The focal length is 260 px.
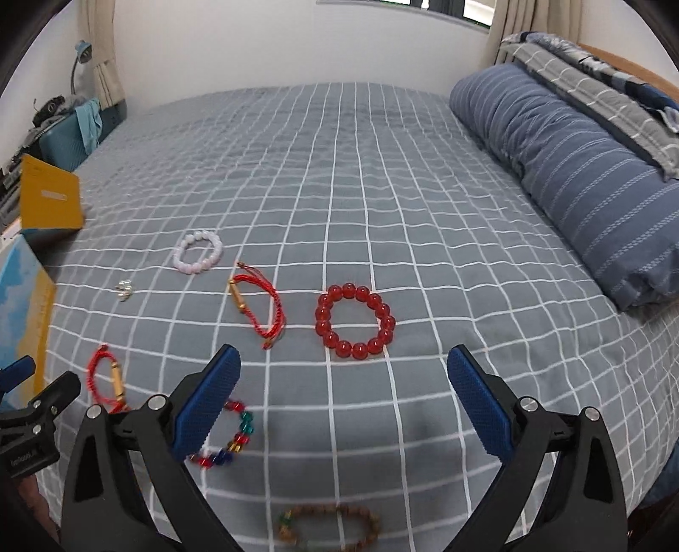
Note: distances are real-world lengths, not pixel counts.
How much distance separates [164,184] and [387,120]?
0.622 metres

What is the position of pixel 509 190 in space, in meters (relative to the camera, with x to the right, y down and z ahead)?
(0.345, -0.181, 0.455)

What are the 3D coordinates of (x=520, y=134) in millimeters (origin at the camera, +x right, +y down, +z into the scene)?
(392, -317, 425)

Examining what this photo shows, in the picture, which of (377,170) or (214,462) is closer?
(214,462)

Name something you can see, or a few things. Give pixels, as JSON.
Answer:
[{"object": "brown bracelet", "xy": [329, 527]}]

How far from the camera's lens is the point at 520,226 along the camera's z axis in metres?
0.359

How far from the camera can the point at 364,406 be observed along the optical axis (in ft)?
0.591

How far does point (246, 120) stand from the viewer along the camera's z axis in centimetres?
64.6

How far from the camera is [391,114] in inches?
27.26

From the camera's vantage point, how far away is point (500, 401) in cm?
6.9

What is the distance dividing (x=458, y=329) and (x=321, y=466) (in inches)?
6.62

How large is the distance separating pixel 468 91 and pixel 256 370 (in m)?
0.883

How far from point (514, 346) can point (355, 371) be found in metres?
0.158

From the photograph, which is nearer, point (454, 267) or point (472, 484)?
point (472, 484)

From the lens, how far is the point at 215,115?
672 mm

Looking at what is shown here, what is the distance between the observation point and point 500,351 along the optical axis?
0.688 ft

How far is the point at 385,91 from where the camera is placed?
772 millimetres

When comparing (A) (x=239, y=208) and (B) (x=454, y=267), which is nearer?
(B) (x=454, y=267)
